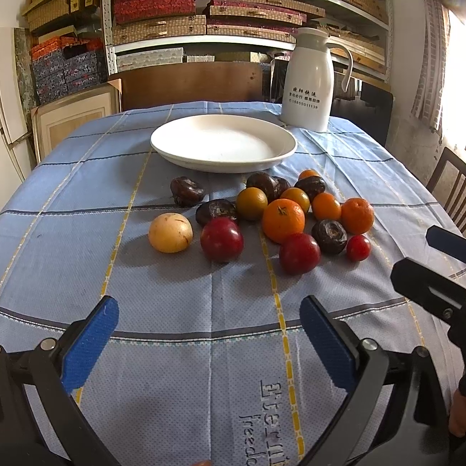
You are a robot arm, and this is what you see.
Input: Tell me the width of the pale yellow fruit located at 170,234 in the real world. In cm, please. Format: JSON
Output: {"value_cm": 4.3}
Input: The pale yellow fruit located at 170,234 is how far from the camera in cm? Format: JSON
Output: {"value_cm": 20.3}
